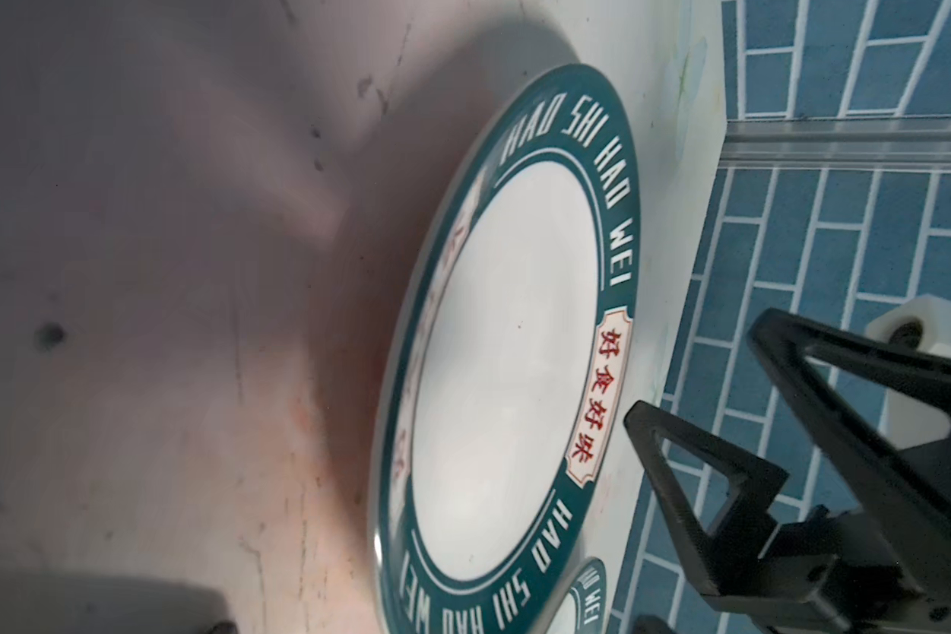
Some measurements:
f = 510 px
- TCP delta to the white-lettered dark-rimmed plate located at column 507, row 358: 0.021 meters to the right, 0.007 meters up, 0.076 meters forward
